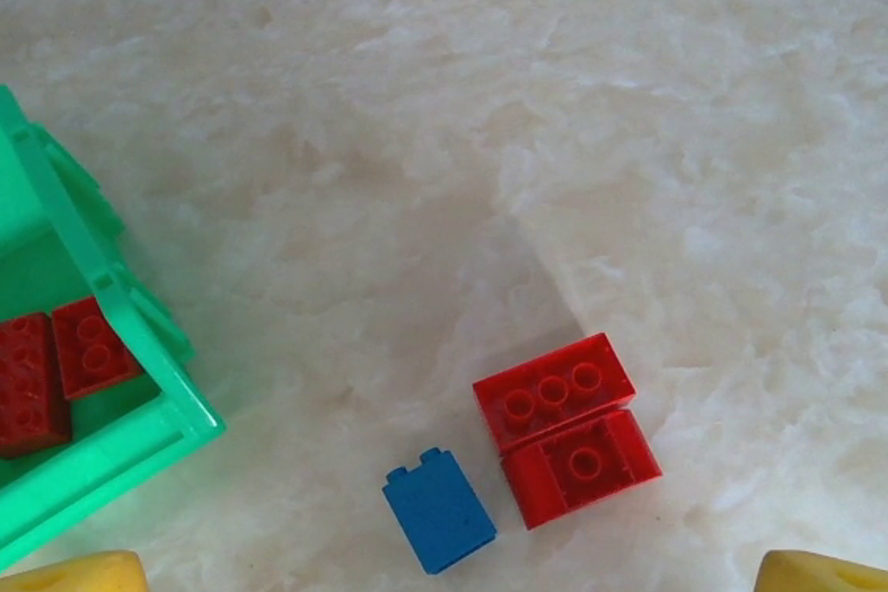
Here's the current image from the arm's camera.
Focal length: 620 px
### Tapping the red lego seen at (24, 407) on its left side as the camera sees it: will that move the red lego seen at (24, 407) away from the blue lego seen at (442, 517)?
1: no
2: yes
1

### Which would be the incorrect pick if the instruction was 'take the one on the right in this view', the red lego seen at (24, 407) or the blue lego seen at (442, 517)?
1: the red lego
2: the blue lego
1

